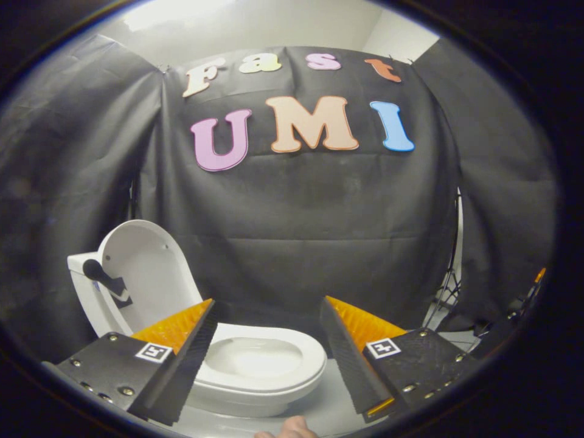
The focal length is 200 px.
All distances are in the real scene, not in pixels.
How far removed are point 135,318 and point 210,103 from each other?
1108mm

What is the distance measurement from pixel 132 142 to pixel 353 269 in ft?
3.937

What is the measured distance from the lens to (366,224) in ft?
2.398

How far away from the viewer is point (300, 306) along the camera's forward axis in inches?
29.43

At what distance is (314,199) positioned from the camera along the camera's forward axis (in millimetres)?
763

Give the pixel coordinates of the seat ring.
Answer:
(307,359)

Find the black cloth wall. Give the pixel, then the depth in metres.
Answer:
(301, 243), 0.759 metres

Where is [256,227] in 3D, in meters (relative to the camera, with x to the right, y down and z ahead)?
(-0.141, 0.040, 0.786)

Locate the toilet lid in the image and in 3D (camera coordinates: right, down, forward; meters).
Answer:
(152,274), at (-0.408, 0.185, 0.462)

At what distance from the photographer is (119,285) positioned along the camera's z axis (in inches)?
12.27

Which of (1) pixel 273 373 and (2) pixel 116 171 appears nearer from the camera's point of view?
(1) pixel 273 373

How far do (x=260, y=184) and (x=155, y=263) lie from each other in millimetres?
523

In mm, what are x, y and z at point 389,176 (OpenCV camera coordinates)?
(403, -202, 734)

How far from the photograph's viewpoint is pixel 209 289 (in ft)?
2.656

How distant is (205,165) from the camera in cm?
83.1

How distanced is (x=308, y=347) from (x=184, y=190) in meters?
0.885

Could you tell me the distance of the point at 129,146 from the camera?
0.658 metres

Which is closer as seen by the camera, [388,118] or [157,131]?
[388,118]

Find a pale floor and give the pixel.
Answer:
(328, 407)

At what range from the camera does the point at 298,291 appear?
2.464ft

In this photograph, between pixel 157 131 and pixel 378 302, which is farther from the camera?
pixel 157 131
